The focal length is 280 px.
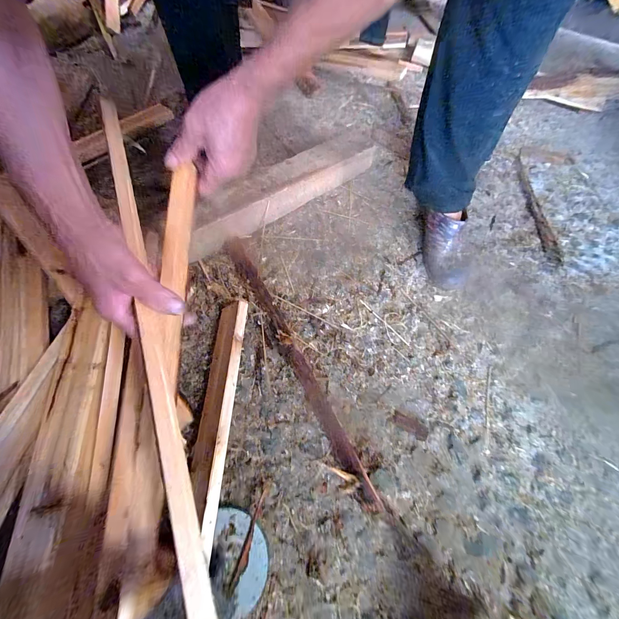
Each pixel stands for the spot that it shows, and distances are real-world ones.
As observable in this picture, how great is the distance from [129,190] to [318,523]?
0.475 m

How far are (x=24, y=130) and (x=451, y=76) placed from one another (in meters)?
0.456

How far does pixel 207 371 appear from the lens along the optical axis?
43.2 cm

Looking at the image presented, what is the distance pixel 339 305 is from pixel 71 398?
38.9 centimetres

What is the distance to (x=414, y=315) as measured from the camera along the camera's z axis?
19.61 inches

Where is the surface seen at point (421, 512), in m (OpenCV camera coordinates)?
(0.149, 0.272, 0.378)

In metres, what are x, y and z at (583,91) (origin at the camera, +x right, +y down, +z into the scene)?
(0.653, -0.519, 0.685)

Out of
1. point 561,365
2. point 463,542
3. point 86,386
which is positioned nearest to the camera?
point 86,386

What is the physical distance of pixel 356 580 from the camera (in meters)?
0.346

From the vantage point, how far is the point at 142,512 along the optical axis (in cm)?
26.2

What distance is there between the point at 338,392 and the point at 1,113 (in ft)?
1.464

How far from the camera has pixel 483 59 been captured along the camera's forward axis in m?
0.335

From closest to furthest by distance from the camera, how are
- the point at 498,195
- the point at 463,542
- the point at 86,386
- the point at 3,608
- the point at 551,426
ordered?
the point at 3,608
the point at 86,386
the point at 463,542
the point at 551,426
the point at 498,195

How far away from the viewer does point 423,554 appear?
0.357 m

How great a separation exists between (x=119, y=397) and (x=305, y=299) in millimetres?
301

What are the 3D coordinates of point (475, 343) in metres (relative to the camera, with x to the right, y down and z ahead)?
(0.281, 0.058, 0.482)

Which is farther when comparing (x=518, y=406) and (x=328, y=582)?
(x=518, y=406)

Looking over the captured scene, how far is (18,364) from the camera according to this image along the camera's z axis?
0.352 metres

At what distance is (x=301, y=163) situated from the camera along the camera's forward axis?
0.538 metres

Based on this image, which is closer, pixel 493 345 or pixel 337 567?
pixel 337 567

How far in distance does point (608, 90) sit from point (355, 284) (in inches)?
31.48

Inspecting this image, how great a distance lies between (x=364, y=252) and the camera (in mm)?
542

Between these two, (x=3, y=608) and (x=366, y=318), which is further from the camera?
(x=366, y=318)
